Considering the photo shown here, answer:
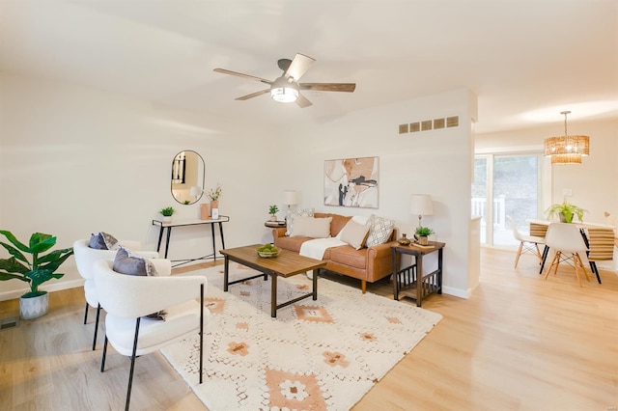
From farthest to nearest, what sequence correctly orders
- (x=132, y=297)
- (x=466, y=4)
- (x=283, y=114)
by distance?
(x=283, y=114) > (x=466, y=4) > (x=132, y=297)

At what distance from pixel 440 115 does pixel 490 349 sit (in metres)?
2.80

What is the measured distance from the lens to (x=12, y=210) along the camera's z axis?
10.8 feet

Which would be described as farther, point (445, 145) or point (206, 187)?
point (206, 187)

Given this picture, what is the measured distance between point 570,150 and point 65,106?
732 centimetres

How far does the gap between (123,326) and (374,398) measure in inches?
66.0

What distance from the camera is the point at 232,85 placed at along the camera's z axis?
140 inches

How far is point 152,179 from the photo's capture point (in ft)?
14.3

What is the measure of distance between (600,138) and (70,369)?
7816 mm

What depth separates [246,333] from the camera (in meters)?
2.57

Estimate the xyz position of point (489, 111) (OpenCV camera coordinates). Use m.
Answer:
(2.90, -1.52, 4.45)

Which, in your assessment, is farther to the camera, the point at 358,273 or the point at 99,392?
the point at 358,273

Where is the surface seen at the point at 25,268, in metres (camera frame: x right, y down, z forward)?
(-2.89, 0.65, 2.81)

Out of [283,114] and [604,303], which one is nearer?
[604,303]

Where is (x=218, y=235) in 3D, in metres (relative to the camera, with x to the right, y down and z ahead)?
(-1.71, 0.58, 5.22)

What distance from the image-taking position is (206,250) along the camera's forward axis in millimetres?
5047

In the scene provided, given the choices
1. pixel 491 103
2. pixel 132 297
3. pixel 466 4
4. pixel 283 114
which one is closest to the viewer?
pixel 132 297

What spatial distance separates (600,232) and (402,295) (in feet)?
11.1

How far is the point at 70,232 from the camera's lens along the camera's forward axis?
367cm

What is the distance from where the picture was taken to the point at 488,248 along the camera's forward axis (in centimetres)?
630

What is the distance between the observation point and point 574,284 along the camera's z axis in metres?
4.02

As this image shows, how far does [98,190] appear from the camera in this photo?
3.87 meters

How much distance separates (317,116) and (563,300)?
4445 mm
